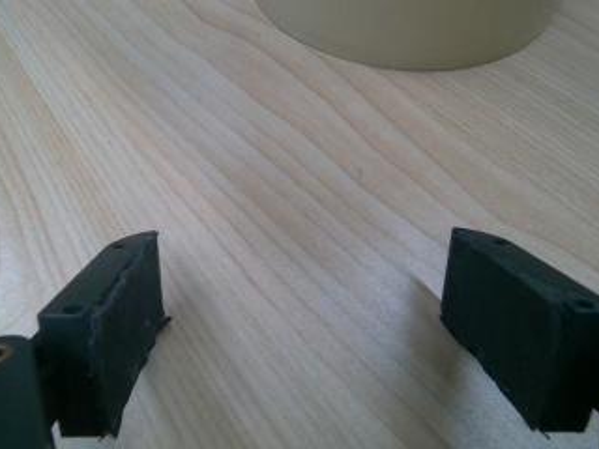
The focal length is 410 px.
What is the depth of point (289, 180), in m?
0.125
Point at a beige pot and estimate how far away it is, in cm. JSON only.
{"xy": [407, 34], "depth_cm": 13.9}
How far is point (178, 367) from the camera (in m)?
0.098
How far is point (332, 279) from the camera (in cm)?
10.8
